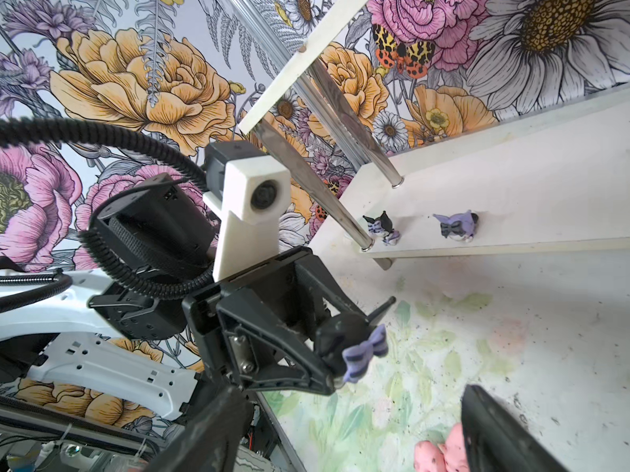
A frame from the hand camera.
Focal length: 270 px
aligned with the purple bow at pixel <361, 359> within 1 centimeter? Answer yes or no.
No
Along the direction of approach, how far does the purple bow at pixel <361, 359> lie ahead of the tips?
Around 3.4 centimeters
